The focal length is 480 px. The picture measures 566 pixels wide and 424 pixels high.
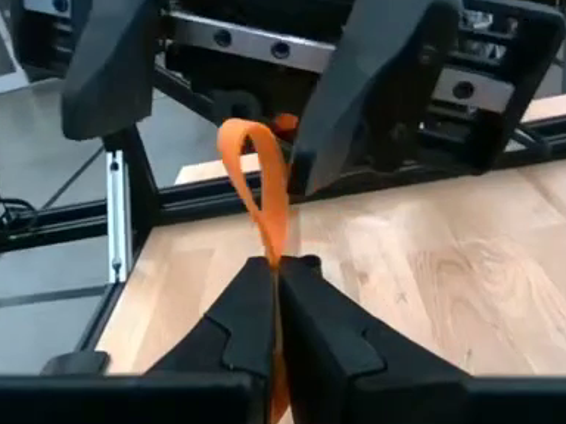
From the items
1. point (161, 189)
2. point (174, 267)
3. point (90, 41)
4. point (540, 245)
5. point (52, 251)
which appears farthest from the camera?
point (52, 251)

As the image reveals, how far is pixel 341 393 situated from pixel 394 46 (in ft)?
0.32

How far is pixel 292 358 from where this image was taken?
89 mm

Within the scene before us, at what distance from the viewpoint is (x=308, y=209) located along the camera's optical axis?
21.76 inches

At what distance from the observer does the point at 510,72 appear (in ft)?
0.54

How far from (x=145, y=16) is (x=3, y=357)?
1975 millimetres

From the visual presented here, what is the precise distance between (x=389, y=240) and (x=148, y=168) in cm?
28.7

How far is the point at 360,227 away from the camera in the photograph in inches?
19.65

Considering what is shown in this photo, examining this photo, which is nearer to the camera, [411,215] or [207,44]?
[207,44]

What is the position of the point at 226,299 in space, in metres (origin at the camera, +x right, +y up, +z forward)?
(-0.010, -0.015, 0.082)

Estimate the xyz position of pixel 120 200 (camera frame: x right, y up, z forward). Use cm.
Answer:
(-18.4, 1.2, 52.0)

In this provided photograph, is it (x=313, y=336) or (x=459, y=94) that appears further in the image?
(x=459, y=94)

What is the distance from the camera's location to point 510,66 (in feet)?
0.54

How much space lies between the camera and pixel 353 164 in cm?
13.8

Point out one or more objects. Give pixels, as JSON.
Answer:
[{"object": "orange rubber band", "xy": [252, 170]}]

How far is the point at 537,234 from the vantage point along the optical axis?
1.436ft

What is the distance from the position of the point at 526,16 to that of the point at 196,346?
14.4 centimetres

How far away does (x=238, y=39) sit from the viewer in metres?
0.16
